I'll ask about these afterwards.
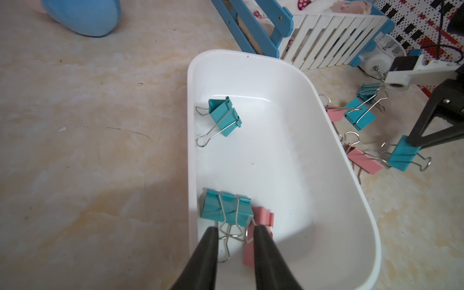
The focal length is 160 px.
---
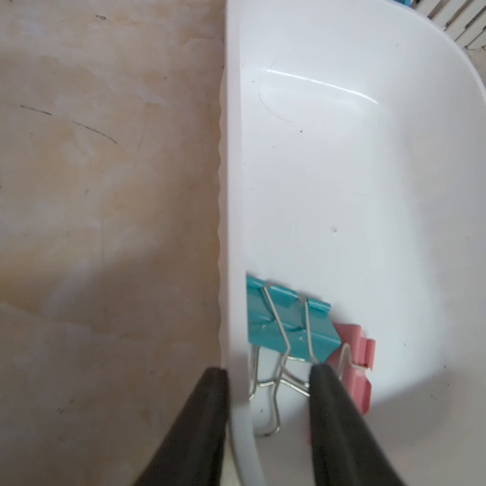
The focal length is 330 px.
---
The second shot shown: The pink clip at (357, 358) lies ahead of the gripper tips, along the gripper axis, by 4.5 centimeters.
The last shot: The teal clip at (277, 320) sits 5.4 centimeters from the gripper's fingertips.
